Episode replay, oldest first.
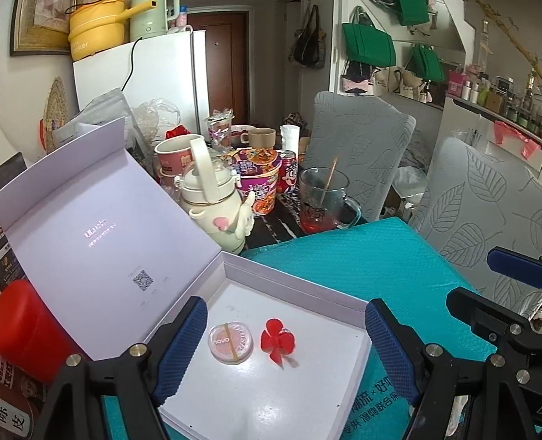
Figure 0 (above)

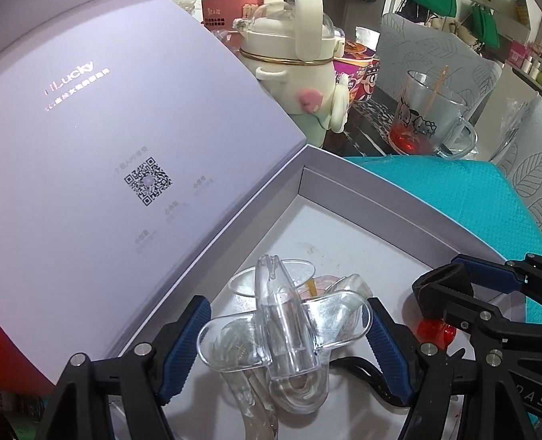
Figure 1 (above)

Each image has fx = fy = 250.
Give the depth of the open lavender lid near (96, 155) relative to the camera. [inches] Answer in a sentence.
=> From the lens, the open lavender lid near (96, 155) is about 3.8 inches away.
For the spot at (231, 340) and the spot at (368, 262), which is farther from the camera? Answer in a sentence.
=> Of the pair the spot at (231, 340) and the spot at (368, 262), the one farther out is the spot at (368, 262).
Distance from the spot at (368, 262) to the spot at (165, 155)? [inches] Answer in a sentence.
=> The segment joining the spot at (165, 155) and the spot at (368, 262) has a length of 6.4 inches.
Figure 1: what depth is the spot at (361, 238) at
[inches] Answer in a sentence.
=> The distance between the lens and the spot at (361, 238) is 7.6 inches.
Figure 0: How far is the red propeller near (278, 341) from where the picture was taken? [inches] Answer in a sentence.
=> The range from the camera to the red propeller near (278, 341) is 9.9 inches.
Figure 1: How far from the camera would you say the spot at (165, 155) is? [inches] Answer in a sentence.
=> Relative to the camera, the spot at (165, 155) sits at a depth of 4.5 inches.
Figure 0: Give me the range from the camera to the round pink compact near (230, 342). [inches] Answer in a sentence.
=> The distance from the camera to the round pink compact near (230, 342) comes out to 10.4 inches.
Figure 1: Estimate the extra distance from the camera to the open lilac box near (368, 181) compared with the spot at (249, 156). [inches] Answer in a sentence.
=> From the viewpoint, the open lilac box near (368, 181) is farther than the spot at (249, 156) by approximately 1.0 inches.
